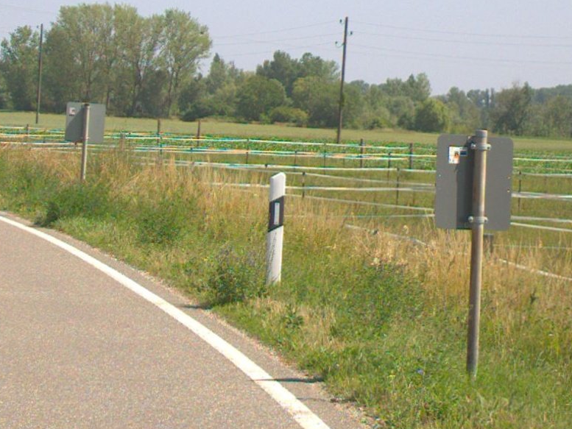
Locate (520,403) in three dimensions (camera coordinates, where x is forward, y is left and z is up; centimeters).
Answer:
(1223, -112, -91)

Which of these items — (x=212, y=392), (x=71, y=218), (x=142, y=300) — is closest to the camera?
(x=212, y=392)

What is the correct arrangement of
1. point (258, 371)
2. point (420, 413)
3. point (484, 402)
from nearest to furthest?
point (420, 413) < point (484, 402) < point (258, 371)

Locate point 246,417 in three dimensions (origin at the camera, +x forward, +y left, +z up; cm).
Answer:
(1210, 19, -96)

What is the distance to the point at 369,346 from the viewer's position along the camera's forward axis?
15.1 m

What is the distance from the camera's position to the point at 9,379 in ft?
44.8

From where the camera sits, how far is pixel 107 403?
1265 cm

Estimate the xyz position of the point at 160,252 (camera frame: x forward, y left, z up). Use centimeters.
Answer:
(2420, 120, -36)

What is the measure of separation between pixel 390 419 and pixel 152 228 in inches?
636

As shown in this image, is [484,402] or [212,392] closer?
[484,402]

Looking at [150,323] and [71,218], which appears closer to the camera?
[150,323]

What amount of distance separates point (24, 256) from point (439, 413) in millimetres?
12781

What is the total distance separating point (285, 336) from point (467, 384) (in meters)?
2.86

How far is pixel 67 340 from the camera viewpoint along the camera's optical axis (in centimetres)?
1577

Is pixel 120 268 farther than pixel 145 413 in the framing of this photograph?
Yes

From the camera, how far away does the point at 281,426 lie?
468 inches

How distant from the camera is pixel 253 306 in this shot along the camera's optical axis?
18002mm

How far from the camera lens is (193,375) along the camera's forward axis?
1395 cm

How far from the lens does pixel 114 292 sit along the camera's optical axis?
769 inches

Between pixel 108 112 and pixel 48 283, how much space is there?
460 inches

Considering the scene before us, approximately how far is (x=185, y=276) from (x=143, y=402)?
856 centimetres

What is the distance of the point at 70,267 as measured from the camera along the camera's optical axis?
881 inches

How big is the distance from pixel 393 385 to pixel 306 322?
375 centimetres
